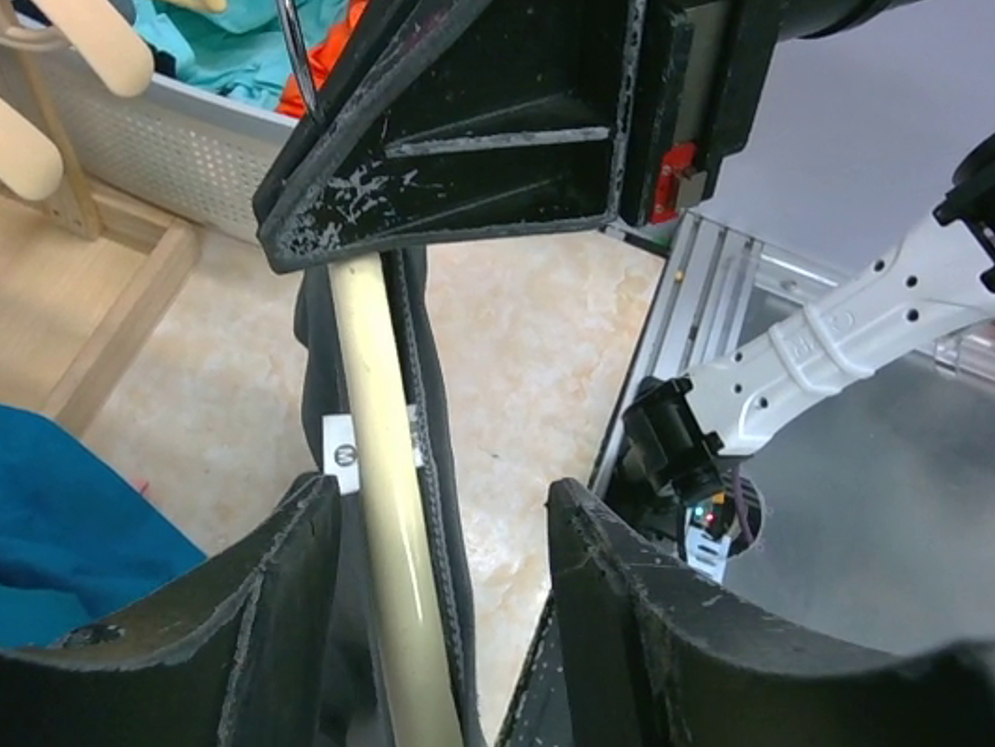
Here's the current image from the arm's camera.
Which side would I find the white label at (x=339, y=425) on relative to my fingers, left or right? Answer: left
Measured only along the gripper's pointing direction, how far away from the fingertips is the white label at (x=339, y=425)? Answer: 16 mm
